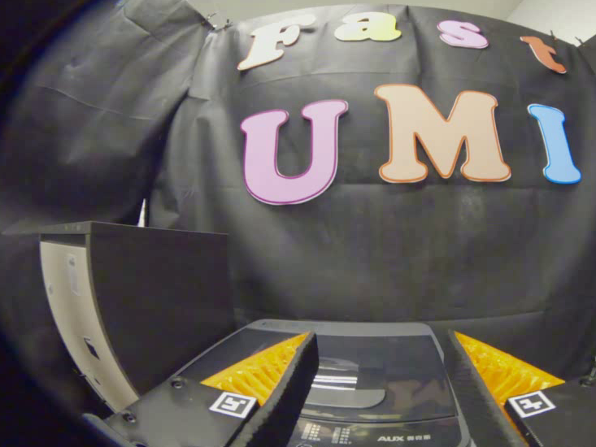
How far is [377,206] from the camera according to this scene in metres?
0.57

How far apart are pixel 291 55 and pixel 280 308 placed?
0.83 m

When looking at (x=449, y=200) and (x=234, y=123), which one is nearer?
(x=449, y=200)

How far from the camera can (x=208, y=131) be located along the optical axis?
719 mm

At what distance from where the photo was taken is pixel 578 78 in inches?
13.61

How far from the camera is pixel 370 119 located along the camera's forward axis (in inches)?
22.99

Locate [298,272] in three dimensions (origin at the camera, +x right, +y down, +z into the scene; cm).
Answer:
(-0.4, 13.1, 62.3)

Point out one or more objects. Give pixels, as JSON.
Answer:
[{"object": "tall dark cabinet", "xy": [139, 297]}, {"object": "grey top-loading washing machine", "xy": [383, 419]}, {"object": "control panel", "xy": [350, 440]}]

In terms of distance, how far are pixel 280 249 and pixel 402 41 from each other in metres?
0.76

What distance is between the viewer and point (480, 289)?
0.48m

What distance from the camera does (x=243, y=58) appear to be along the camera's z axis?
2.440ft

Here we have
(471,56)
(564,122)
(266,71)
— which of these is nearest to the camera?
(564,122)

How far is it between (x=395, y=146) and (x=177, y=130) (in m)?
0.66

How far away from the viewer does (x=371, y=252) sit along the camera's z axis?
1.864ft

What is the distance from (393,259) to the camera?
1.809 feet

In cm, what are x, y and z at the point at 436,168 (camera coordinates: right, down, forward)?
(29.9, -14.6, 52.4)

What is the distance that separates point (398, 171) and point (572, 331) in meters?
0.71
